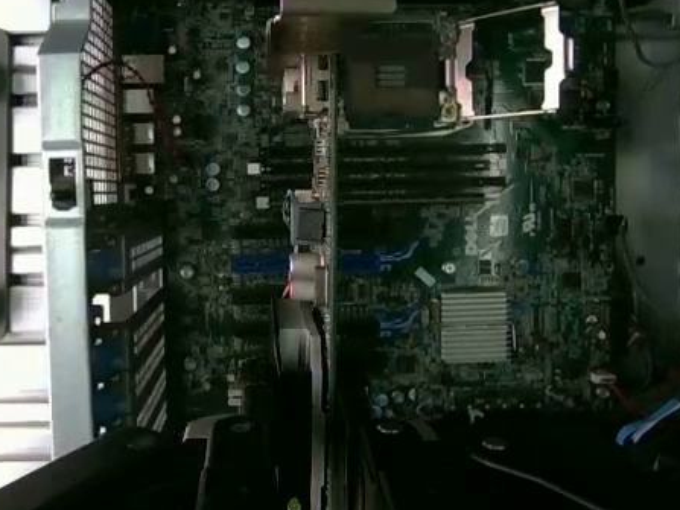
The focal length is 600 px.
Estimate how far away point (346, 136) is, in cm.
37.7
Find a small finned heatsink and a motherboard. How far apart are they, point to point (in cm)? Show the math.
Small finned heatsink: at (476, 326), depth ≈ 37.5 cm
Motherboard: at (545, 232), depth ≈ 37.8 cm
Offset across the image ≈ 7.4 cm
Depth offset = 37.8 - 37.5 = 0.3 cm
Straight-line distance = sqrt(offset across the image^2 + depth offset^2) = sqrt(7.4^2 + 0.3^2) = 7.4 cm
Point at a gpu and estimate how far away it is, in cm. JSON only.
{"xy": [301, 361], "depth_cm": 14.3}
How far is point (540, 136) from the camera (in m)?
0.376
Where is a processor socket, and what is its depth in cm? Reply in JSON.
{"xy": [393, 81], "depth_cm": 37.5}
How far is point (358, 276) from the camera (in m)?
0.380
